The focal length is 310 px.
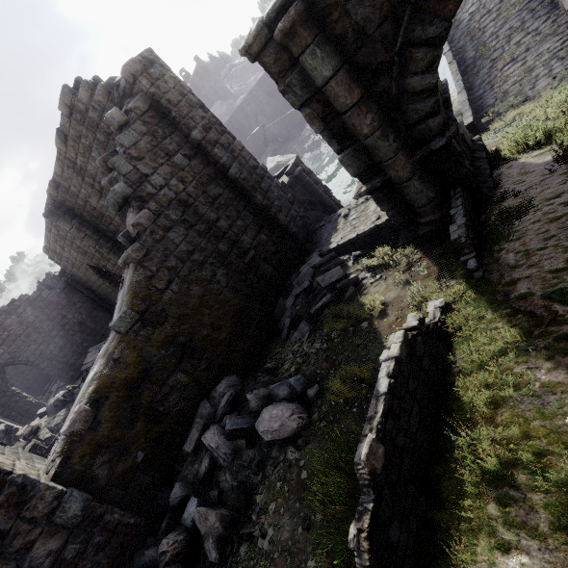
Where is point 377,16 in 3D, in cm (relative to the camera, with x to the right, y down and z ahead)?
(153, -435, 503)

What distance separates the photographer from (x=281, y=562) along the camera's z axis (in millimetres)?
4061

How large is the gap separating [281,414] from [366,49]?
6.65 meters

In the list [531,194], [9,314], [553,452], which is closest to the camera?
[553,452]

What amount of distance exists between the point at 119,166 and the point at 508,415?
8929 mm

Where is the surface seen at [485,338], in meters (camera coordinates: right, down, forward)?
(2.63, 0.71, 4.02)

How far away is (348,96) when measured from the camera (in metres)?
5.71

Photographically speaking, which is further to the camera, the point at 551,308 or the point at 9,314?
the point at 9,314

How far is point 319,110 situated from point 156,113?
5.08 m

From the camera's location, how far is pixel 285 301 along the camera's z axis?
9117mm

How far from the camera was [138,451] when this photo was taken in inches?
246

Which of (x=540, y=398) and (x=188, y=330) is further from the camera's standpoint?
(x=188, y=330)

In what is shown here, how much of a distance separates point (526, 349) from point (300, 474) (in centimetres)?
363

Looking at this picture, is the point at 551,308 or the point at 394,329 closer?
the point at 551,308

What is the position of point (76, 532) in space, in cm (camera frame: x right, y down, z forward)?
(-349, 419, 518)

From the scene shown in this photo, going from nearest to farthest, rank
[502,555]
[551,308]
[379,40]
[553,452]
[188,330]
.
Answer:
[502,555], [553,452], [551,308], [379,40], [188,330]

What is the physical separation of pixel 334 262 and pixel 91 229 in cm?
1321

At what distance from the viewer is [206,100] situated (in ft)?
254

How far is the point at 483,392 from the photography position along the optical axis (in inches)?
138

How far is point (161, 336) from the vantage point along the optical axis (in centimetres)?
723

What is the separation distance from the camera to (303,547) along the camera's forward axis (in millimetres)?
4007

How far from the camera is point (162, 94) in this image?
8587 mm

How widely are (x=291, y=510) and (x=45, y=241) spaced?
21.2 meters
